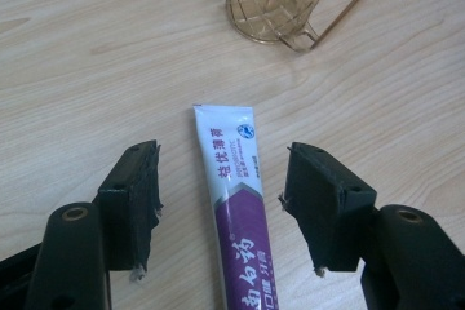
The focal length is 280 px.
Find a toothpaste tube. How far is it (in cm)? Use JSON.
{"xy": [225, 123], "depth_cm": 19.9}
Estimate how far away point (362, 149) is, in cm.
21.4
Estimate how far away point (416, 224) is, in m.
0.066
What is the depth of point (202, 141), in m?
0.189
